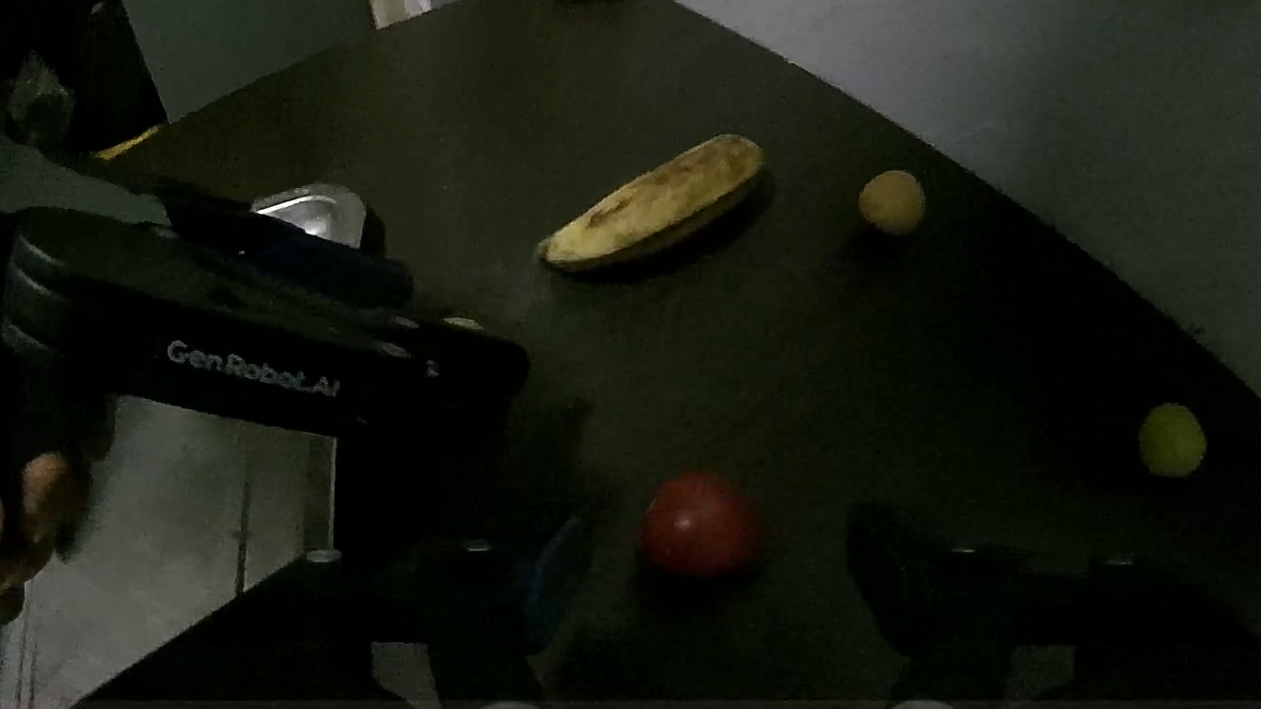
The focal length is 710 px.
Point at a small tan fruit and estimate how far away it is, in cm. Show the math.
Position in the image: (890, 199)
Edge pixels: (858, 202), (924, 202)
Apparent span = 924 - 858 = 66 px
Actual span: about 2.7 cm
Depth = focal length * actual span / apparent span = 710 * 2.7 / 66 = 29.0 cm
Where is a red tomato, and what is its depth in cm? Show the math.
Position in the image: (701, 528)
Edge pixels: (646, 514), (760, 534)
Apparent span = sqrt((760 - 646)^2 + (534 - 514)^2) = 116 px
Actual span: about 3.0 cm
Depth = focal length * actual span / apparent span = 710 * 3.0 / 116 = 18.4 cm
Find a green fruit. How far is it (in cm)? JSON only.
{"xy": [1174, 443], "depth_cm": 19.5}
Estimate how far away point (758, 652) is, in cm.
17.8
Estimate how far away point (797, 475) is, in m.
0.215
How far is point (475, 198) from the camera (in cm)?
31.0
